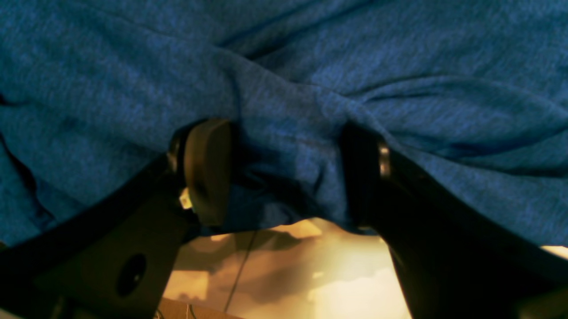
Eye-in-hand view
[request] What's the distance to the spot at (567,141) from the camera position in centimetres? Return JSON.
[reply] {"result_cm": 10.5}
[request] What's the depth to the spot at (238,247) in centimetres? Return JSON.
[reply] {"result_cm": 13.7}
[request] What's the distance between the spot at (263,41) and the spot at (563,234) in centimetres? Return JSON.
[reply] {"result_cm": 15.8}
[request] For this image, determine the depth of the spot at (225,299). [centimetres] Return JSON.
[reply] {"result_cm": 14.8}
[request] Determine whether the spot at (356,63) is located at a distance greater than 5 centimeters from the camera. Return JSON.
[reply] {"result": true}
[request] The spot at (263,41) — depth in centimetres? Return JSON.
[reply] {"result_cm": 9.9}
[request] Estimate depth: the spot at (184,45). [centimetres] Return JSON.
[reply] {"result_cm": 9.5}
